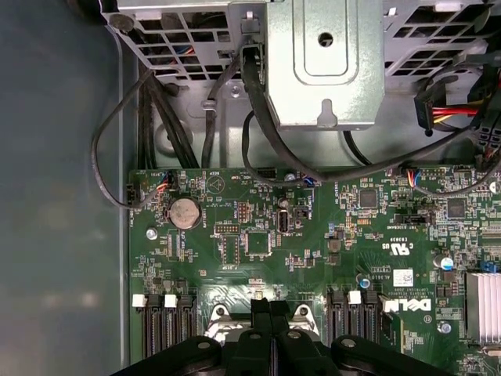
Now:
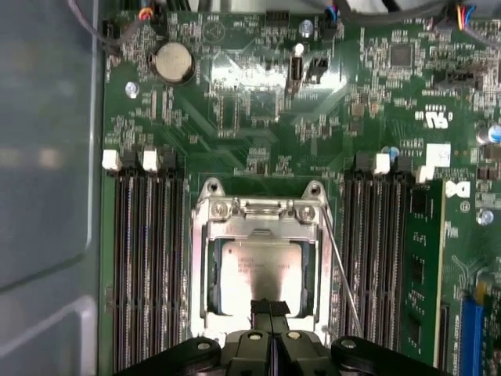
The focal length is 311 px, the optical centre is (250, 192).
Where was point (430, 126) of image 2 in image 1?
[395, 254]
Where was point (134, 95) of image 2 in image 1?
[153, 238]
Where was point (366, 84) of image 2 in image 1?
[341, 223]
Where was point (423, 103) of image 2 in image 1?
[388, 236]
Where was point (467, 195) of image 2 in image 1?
[429, 309]
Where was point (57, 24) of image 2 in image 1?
[96, 210]
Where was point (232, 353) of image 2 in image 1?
on the gripper
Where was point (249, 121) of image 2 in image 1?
[247, 256]
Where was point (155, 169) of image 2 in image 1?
[174, 306]
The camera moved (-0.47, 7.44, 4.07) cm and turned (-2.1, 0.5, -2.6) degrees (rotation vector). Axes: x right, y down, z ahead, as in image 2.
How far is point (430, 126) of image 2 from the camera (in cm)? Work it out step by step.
Same point in image 1: (395, 254)
Lens distortion: small
Corrected for the turn = (395, 254) rotated by (2.1, -0.5, 2.6) degrees = (388, 248)
Shift in y = 248 − 126 = 122 px
Pixels from centre = 248 − 192 = 56 px
Depth = (focal length × move down − pixels from centre × move ahead) / shift = (311 × 7.44 − 56 × 4.07) / 122 = (2313.84 − 227.92) / 122 = 2085.92 / 122 = 17.1 cm
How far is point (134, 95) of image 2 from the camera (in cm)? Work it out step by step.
Same point in image 1: (153, 238)
Lens distortion: small
Corrected for the turn = (153, 238) rotated by (2.1, -0.5, 2.6) degrees = (149, 222)
Shift in y = 222 − 95 = 127 px
Pixels from centre = 222 − 192 = 30 px
Depth = (focal length × move down − pixels from centre × move ahead) / shift = (311 × 7.44 − 30 × 4.07) / 127 = (2313.84 − 122.1) / 127 = 2191.74 / 127 = 17.3 cm
